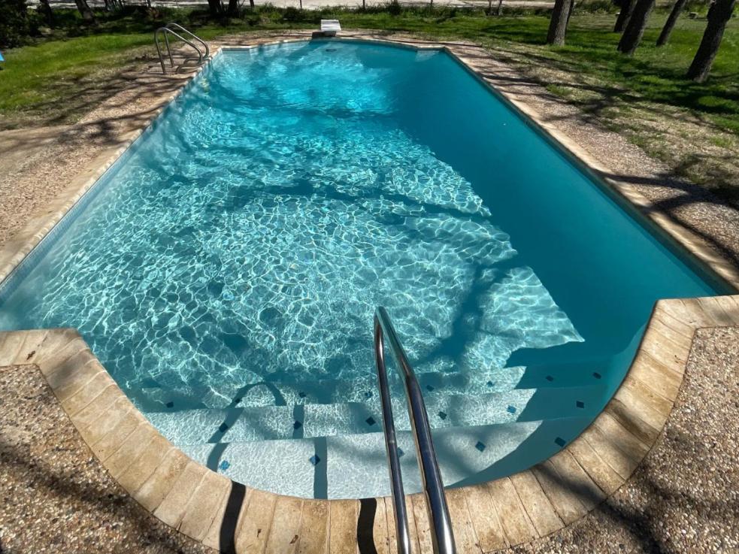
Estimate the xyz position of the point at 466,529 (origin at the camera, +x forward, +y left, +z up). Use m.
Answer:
(2.21, -0.51, -1.34)

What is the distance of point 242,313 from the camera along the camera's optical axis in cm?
465

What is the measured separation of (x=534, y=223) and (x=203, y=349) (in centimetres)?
476

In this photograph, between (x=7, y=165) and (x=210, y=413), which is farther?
(x=7, y=165)

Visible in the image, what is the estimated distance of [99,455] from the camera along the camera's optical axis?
2.50m

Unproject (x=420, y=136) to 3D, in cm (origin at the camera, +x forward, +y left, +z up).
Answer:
(868, -106, 293)

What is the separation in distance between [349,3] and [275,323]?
22.6 m

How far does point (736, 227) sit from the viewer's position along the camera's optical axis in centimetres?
467

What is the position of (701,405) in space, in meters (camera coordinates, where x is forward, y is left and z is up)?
(2.87, -2.27, -0.88)

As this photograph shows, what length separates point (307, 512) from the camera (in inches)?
89.2

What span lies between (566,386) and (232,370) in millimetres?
3199

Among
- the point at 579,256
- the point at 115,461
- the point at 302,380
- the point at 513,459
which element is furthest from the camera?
the point at 579,256

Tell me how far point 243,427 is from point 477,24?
18076mm

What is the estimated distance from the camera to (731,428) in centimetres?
273

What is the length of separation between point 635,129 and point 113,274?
8.13 meters

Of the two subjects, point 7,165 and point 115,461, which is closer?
point 115,461

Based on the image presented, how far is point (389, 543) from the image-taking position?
2.14 meters

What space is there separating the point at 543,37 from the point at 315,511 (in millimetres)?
16060

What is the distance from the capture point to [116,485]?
2.36 m

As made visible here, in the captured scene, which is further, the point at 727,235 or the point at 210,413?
the point at 727,235

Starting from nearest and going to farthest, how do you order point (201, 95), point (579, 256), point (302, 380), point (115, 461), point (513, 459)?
point (115, 461), point (513, 459), point (302, 380), point (579, 256), point (201, 95)

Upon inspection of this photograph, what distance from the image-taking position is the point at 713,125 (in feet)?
23.5

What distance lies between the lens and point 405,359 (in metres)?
1.85
